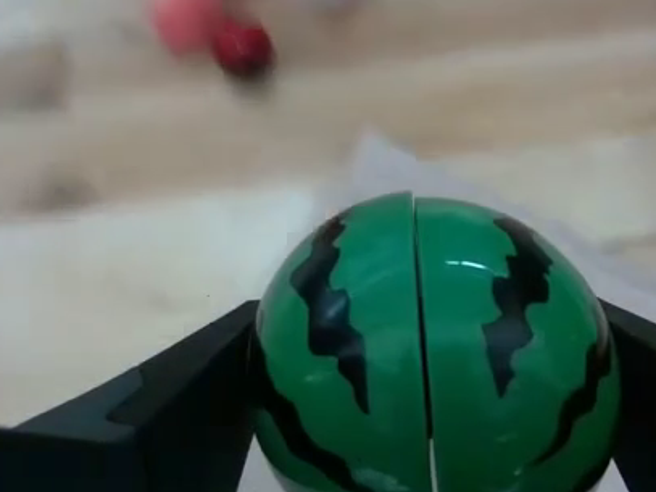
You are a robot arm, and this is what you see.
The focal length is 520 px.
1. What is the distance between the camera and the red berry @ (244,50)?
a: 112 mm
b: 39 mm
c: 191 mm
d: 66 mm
c: 191 mm
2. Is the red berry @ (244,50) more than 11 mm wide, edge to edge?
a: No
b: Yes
b: Yes
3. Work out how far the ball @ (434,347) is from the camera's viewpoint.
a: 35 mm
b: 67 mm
b: 67 mm
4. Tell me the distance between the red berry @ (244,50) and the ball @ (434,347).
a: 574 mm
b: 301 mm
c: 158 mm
c: 158 mm
